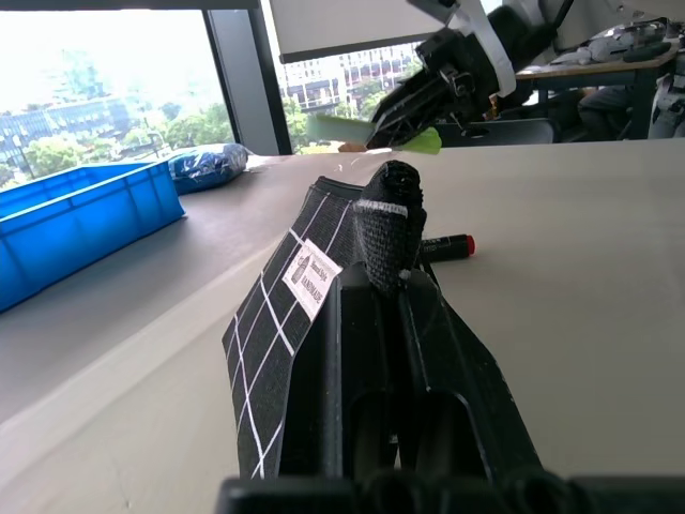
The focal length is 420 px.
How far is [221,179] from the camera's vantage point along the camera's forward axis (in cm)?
68.8

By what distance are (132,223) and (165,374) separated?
1.012 feet

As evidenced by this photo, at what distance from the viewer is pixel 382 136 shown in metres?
0.35

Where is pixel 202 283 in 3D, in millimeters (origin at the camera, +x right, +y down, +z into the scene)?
(-123, 20, 377)

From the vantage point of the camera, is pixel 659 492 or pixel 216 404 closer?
pixel 659 492

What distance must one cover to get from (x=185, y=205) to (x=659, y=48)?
1.45 m

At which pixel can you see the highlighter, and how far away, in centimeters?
[345,131], 34.7 centimeters

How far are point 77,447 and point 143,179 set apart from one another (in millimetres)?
381

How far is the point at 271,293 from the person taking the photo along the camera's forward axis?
201mm

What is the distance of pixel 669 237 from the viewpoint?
302 mm

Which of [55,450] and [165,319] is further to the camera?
[165,319]

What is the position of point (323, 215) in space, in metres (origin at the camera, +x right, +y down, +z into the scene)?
(-0.007, -0.019, 0.184)

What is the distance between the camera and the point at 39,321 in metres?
0.37

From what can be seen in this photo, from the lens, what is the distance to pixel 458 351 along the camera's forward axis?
0.07 m

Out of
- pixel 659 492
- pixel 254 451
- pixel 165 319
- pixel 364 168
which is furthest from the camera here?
pixel 364 168

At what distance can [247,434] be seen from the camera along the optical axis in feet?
0.55

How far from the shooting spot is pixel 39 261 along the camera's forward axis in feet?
1.39

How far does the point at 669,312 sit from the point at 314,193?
0.21m
